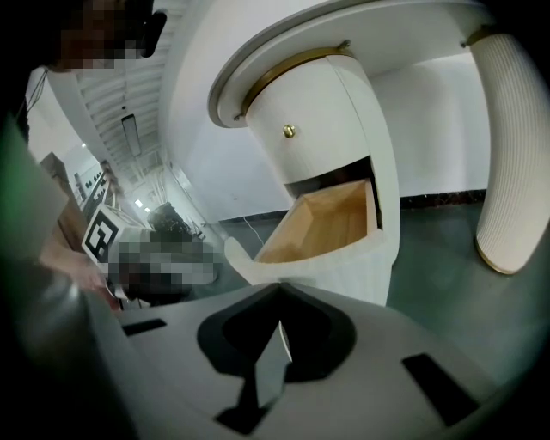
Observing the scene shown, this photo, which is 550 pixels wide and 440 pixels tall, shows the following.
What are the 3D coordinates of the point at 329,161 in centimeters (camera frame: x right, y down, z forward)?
(10.4, -11.7, 24.5)

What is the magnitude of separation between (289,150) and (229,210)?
6.374 ft

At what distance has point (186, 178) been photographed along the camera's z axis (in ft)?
7.488

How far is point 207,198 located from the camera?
7.371 ft

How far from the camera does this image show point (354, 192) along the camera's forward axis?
1.100 ft

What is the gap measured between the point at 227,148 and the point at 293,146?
46.22 inches

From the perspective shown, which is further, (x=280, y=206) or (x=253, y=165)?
(x=280, y=206)

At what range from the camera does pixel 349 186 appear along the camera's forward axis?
1.090 feet

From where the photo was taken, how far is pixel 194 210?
3.419m

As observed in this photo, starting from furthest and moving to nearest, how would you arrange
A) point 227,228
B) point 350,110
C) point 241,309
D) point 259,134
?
point 227,228, point 259,134, point 350,110, point 241,309

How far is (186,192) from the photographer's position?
288.1cm

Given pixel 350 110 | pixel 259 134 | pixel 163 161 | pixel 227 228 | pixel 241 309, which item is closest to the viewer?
pixel 241 309

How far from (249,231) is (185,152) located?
167.8 cm

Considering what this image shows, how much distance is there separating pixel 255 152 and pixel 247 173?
0.272 m

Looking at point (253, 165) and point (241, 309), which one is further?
point (253, 165)

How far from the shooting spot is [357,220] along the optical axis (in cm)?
33.3

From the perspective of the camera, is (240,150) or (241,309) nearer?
(241,309)

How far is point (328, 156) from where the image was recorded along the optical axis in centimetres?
24.0

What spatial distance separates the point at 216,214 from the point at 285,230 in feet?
8.102

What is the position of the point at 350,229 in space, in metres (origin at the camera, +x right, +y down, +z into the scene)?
(0.194, 0.031, 0.328)

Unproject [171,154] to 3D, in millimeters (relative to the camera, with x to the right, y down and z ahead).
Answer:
(-2200, -1320, 2034)

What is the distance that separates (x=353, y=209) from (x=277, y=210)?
1005mm

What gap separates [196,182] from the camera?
208.6 cm
